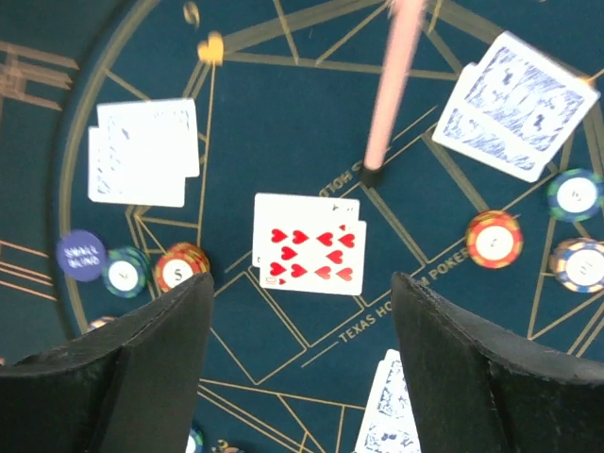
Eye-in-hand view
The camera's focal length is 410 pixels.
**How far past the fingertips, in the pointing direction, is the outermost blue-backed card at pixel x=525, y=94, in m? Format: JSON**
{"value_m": 0.211}

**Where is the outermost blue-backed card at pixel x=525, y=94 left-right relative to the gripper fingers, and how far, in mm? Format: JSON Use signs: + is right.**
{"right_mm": 174}

